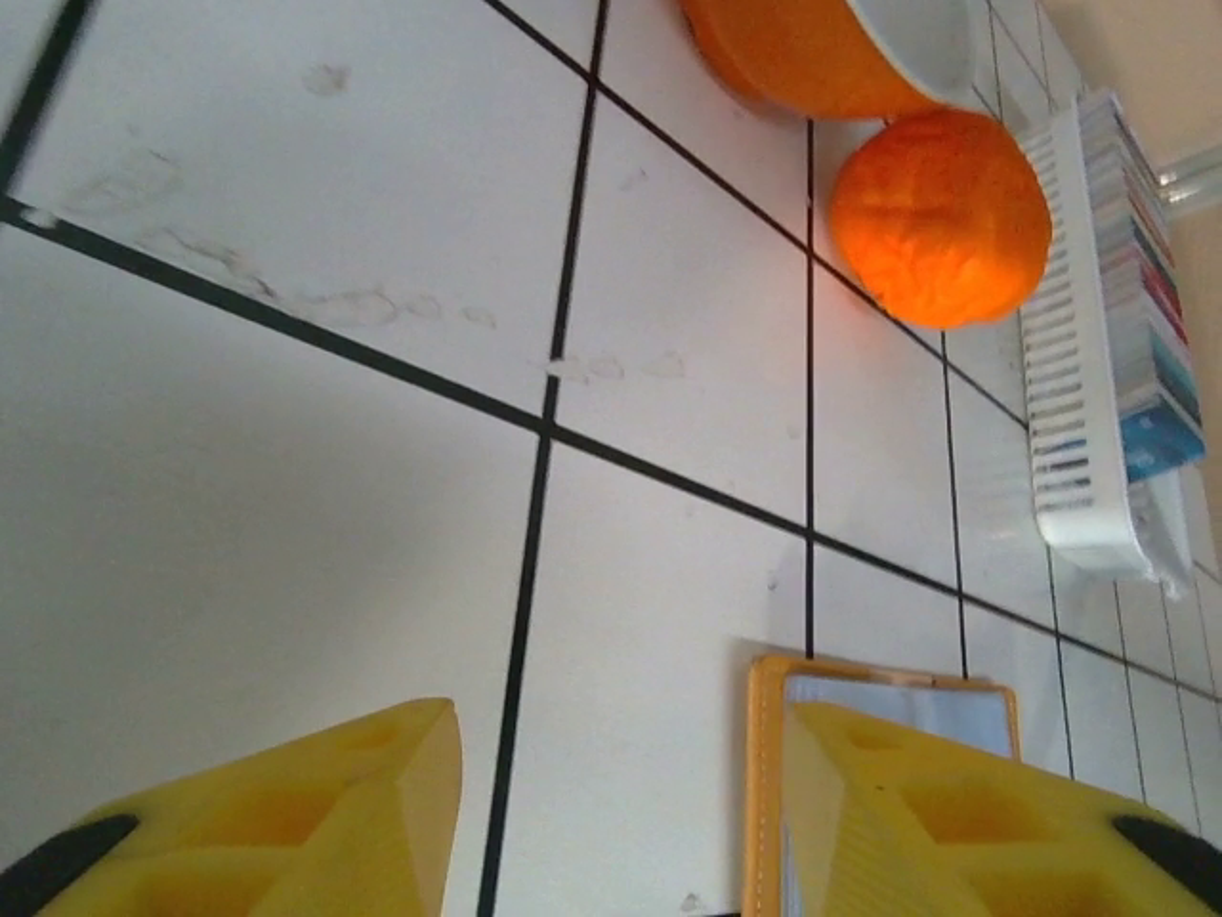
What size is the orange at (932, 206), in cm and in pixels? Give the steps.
True size ≈ 7.2 cm
Endpoints: (876, 133), (1014, 310)
Size in pixels = sqrt((1014 - 876)^2 + (310 - 133)^2) = 224 px
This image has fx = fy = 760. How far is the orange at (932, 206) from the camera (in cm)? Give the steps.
Distance from the camera = focal length * true size / size in pixels = 760 * 7.2 / 224 = 24.4 cm
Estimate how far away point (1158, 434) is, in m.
0.34
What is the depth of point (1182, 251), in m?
0.76
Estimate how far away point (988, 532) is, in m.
0.32
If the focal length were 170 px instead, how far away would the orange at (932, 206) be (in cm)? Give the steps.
Distance from the camera = focal length * true size / size in pixels = 170 * 7.2 / 224 = 5.5 cm
